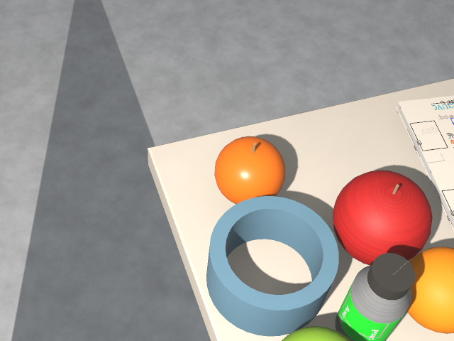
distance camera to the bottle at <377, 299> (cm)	46.2
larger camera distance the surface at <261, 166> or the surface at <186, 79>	surface at <186, 79>
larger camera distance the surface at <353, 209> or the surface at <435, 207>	surface at <435, 207>
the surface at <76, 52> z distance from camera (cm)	180.9
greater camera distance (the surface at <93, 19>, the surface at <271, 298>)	surface at <93, 19>
